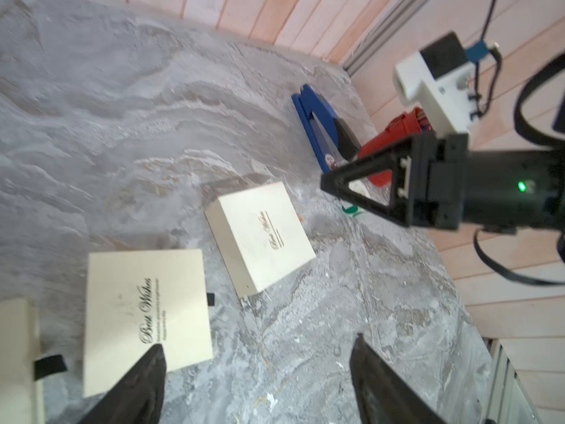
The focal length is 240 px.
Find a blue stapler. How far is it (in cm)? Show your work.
Position in the image: (332, 139)
Edge pixels: (302, 86), (340, 156)
Span in the image = sqrt((340 - 302)^2 + (156 - 86)^2) = 80 px
True span ≈ 13.1 cm
Distance from the camera = focal length * true span / span in the image = 240 * 13.1 / 80 = 39.3 cm
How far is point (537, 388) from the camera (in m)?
0.516
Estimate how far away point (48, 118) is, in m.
0.206
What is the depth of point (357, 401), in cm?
8.7
